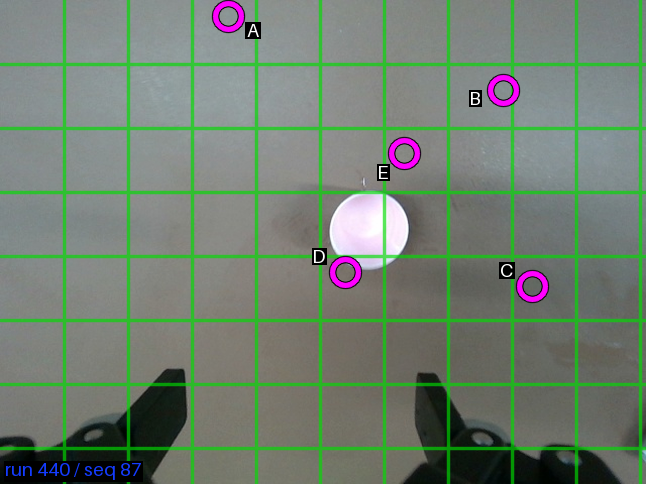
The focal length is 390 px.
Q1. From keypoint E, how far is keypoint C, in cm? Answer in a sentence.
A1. Keypoint E and keypoint C sit about 23.0 centimetres from each other.

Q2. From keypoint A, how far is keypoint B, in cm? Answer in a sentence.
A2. Measured point to point, keypoint A and keypoint B are 30.5 centimetres apart.

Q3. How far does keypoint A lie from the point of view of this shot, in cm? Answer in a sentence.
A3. From the lens, keypoint A is about 41.0 centimetres away.

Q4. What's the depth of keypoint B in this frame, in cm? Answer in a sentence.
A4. From where the picture was taken, keypoint B is about 42.2 centimetres away.

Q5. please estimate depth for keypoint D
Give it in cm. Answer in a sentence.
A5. Relative to the camera, keypoint D sits at a depth of 48.3 centimetres.

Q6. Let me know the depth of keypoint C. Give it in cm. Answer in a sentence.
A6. Relative to the camera, keypoint C sits at a depth of 48.1 centimetres.

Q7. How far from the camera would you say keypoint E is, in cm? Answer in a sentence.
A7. The depth of keypoint E is 44.3 centimetres.

